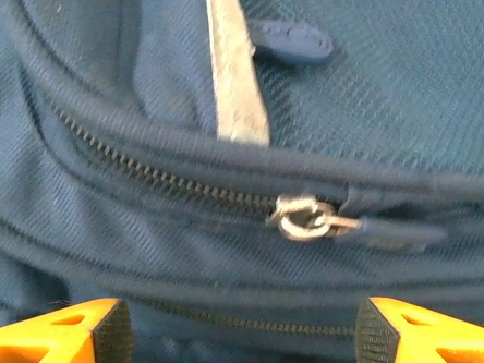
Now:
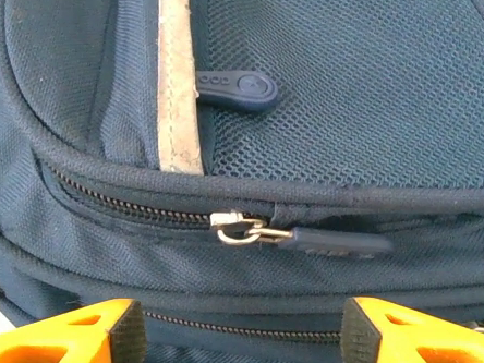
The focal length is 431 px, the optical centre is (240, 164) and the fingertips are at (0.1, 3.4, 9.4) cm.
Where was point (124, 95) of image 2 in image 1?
[162, 41]
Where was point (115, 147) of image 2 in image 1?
[159, 105]
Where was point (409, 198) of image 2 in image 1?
out of view
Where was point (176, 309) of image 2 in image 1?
[202, 301]
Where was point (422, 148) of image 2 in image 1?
[478, 130]
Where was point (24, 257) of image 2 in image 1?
[12, 236]
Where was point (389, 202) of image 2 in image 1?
[470, 190]
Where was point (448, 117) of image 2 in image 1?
out of view
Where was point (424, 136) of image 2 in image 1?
[476, 117]
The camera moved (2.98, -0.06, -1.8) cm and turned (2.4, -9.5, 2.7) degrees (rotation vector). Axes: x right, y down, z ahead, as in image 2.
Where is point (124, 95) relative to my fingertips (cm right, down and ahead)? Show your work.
Same point in image 1: (162, 41)
Lens distortion: small
Without the rotation = (162, 41) rotated by (-2.4, 9.5, -2.7) degrees = (230, 64)
Shift in x = 230 - 124 = 106 px
Pixels from centre = 230 - 240 = -10 px
Depth = (focal length × move right - pixels from centre × move ahead) / shift = (431 × 2.98 - (-10) × (-1.8)) / 106 = (1284.38 - 18) / 106 = 1266.38 / 106 = 11.9 cm
Right of the camera = (x - centre x) × depth / focal length = (124 - 240) × 11.9 / 431 = -3.2 cm
Down from the camera = (y - centre y) × depth / focal length = (95 - 164) × 11.9 / 431 = -1.9 cm
From the fingertips = (right, down, depth) - fingertips = (-3.2, -1.9, 11.9) - (0.1, 3.4, 9.4) = (-3.3, -5.3, 2.5) cm
Is that point where the fingertips would close? no
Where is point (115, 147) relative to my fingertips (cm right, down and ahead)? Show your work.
Same point in image 1: (159, 105)
Lens distortion: small
Without the rotation = (159, 105) rotated by (-2.4, 9.5, -2.7) degrees = (229, 126)
Shift in x = 229 - 115 = 114 px
Pixels from centre = 229 - 240 = -11 px
Depth = (focal length × move right - pixels from centre × move ahead) / shift = (431 × 2.98 - (-11) × (-1.8)) / 114 = (1284.38 - 19.8) / 114 = 1264.58 / 114 = 11.1 cm
Right of the camera = (x - centre x) × depth / focal length = (115 - 240) × 11.1 / 431 = -3.2 cm
Down from the camera = (y - centre y) × depth / focal length = (147 - 164) × 11.1 / 431 = -0.4 cm
From the fingertips = (right, down, depth) - fingertips = (-3.2, -0.4, 11.1) - (0.1, 3.4, 9.4) = (-3.3, -3.8, 1.7) cm
Is that point where the fingertips would close? no
